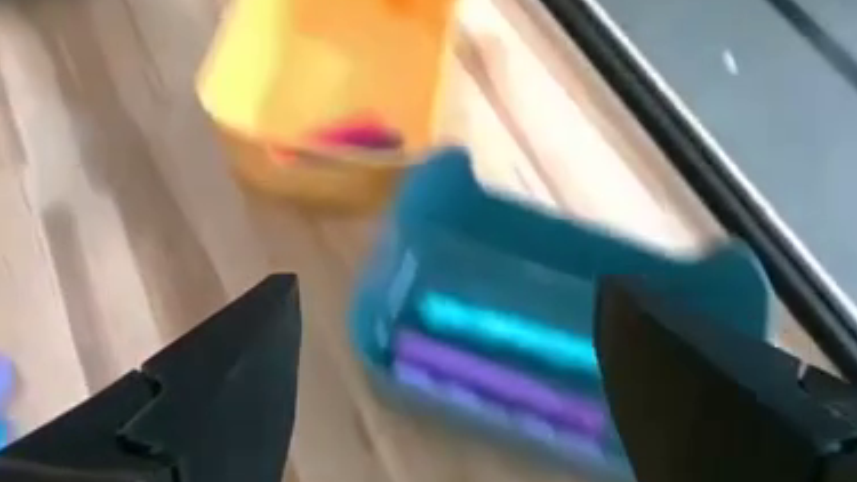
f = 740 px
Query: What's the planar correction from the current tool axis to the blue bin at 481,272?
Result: 47 millimetres to the right and 162 millimetres down
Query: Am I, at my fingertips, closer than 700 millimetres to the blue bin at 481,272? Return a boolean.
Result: True
